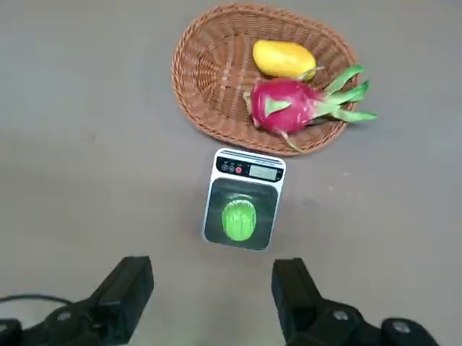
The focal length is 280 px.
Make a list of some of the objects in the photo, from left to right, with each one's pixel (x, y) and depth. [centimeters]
brown wicker basket: [213, 64]; 56.0 cm
green fruit: [239, 216]; 51.1 cm
digital kitchen scale: [245, 188]; 57.9 cm
yellow mango: [275, 58]; 50.1 cm
pink dragon fruit: [282, 107]; 44.7 cm

